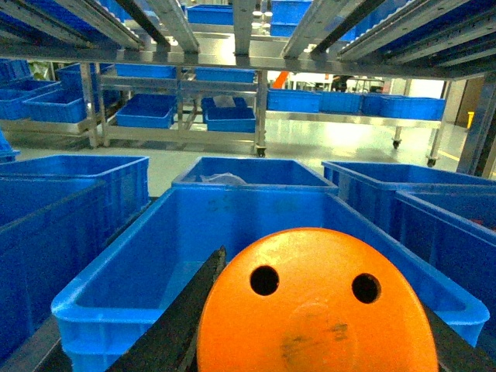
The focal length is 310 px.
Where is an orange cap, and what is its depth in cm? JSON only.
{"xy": [314, 311], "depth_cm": 5.9}
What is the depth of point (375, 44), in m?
0.743
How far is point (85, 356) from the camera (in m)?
0.219
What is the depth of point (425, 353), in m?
0.058
